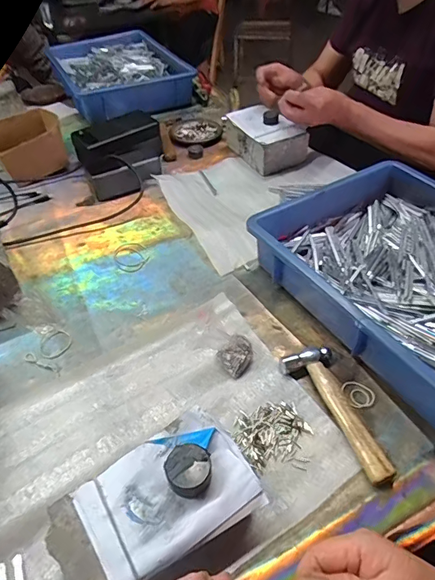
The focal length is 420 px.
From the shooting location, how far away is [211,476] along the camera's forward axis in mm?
360

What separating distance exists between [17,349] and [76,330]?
0.071m

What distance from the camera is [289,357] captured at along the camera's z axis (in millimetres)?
476

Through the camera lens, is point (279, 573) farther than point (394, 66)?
No

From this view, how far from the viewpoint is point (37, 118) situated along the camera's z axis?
0.810m

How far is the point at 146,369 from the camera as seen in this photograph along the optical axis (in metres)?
0.481

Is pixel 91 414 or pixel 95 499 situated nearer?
pixel 95 499

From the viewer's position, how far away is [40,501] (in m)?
0.378

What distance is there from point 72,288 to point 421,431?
458 mm

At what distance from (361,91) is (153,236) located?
56.0cm

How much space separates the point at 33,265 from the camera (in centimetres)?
61.4

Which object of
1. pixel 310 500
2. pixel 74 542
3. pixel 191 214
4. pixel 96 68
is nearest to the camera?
pixel 74 542

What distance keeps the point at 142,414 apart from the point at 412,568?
271 mm

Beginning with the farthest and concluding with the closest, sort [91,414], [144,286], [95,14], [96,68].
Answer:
[95,14]
[96,68]
[144,286]
[91,414]

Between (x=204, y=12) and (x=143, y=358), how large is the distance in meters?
1.960

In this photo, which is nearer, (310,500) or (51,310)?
(310,500)

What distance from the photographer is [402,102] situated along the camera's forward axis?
0.793m

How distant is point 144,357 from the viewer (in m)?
0.492

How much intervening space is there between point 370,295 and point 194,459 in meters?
0.288

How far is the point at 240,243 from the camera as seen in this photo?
626 mm

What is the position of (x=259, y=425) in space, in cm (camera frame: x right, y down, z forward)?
(4.3, 14.1, 43.7)

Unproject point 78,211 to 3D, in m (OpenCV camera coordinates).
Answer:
(-0.233, -0.132, 0.701)

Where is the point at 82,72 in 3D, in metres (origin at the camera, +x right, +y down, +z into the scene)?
(-0.336, -0.539, 1.041)
